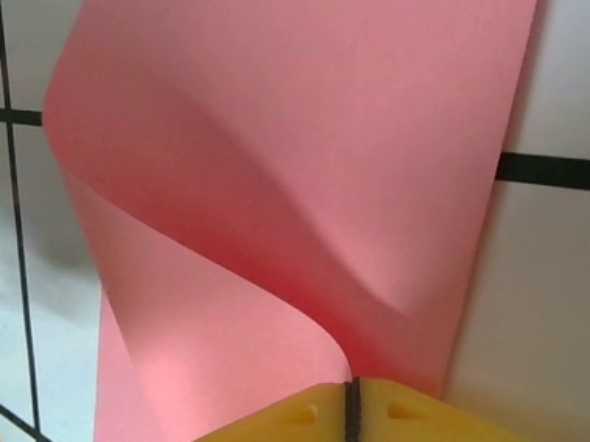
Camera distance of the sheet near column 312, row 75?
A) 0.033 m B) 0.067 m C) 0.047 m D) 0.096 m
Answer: D
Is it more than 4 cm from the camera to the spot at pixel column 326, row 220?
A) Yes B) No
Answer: A
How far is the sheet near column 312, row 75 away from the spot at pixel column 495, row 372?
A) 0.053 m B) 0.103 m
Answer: A
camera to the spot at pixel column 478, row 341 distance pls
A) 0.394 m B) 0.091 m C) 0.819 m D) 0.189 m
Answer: B
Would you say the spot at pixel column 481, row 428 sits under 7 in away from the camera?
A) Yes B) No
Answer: A
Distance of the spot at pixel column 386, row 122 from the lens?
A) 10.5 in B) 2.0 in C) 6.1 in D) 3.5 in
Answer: D
